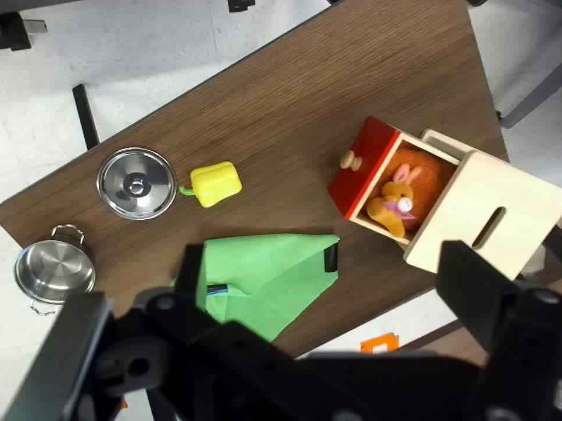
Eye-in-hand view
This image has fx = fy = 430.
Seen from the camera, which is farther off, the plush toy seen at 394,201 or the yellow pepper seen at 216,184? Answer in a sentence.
That would be the yellow pepper.
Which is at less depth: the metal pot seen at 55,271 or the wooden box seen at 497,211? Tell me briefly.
The wooden box, I think.
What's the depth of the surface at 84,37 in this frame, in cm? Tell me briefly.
Approximately 107.5 cm.
